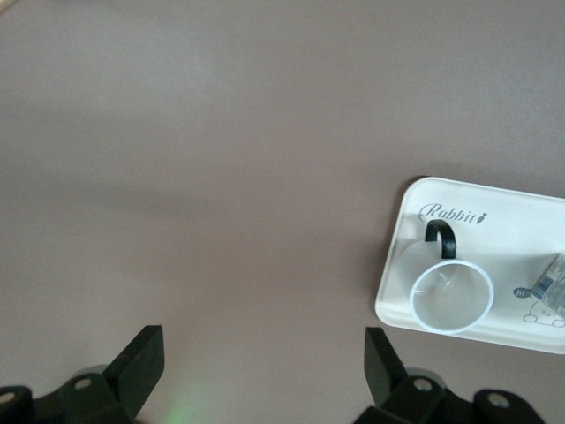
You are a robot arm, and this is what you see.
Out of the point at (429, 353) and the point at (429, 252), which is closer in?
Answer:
The point at (429, 252)
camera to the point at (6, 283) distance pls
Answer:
Approximately 20.7 inches
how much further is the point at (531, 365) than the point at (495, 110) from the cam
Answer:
Approximately 3.7 inches
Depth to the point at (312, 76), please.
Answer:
Approximately 16.4 inches
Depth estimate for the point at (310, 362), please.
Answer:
Approximately 20.9 inches
